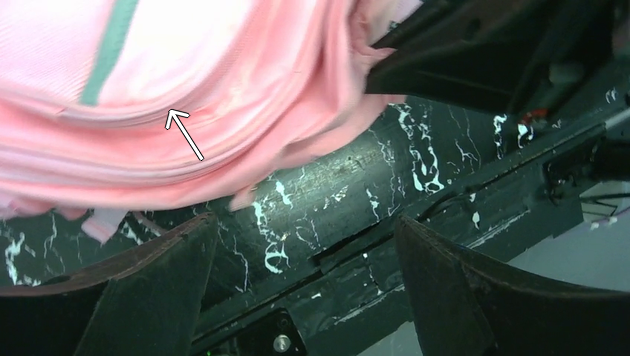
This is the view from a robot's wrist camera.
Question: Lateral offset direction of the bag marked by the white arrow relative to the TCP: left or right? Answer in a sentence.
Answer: It's left for the bag marked by the white arrow.

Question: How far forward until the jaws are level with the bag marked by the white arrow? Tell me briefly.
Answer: 3.3 centimetres or so.

